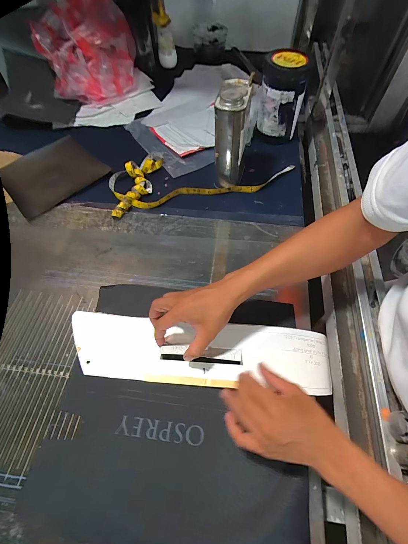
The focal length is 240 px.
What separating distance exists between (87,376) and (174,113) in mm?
726

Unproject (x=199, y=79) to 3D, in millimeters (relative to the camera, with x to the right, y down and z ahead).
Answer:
(-12, -631, 861)

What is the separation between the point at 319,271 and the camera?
354 millimetres

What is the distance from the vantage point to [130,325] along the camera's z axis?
0.415 meters

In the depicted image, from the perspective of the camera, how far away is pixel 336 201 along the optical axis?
0.544m

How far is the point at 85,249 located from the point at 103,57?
0.560 meters

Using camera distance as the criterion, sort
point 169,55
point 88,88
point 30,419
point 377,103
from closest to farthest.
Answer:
point 30,419 → point 88,88 → point 169,55 → point 377,103

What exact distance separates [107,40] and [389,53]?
230.4 centimetres

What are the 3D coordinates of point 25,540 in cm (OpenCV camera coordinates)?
(-21.8, 33.1, 27.7)

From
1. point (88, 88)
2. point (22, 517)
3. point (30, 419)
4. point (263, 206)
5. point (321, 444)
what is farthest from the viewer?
point (88, 88)

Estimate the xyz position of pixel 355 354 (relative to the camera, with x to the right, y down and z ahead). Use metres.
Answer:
(0.249, 0.138, 0.371)

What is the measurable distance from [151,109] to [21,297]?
626mm

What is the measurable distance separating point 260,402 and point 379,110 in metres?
2.643

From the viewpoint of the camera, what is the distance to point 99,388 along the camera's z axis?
363 millimetres

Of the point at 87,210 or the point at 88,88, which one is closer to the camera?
the point at 87,210

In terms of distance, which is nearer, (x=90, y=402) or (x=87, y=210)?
(x=90, y=402)

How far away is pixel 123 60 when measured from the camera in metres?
0.730

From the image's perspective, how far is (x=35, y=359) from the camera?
1.301ft

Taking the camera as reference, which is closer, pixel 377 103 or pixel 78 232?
pixel 78 232

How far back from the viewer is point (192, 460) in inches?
12.25

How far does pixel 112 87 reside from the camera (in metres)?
0.754

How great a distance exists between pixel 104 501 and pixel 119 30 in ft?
3.232

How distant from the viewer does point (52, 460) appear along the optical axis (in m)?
0.318
